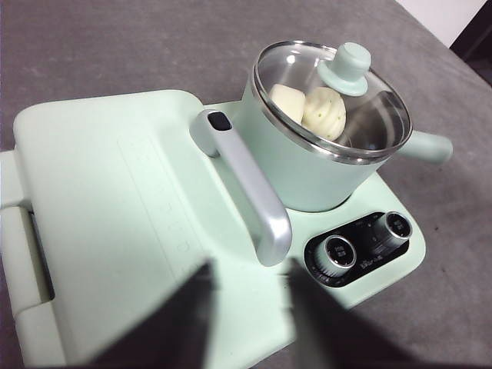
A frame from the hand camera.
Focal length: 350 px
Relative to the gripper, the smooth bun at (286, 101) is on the right.
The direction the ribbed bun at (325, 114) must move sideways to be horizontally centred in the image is left.
